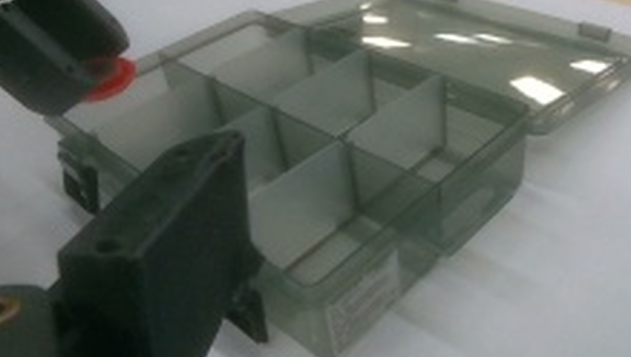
Find the depth of the box seen at (347, 139). Use inches.
Approximately 10.2 inches.
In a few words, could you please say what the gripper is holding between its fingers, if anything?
Nothing that can be seen
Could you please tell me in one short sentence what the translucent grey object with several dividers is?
It is a plastic compartment box with its lid open.
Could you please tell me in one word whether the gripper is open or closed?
Open
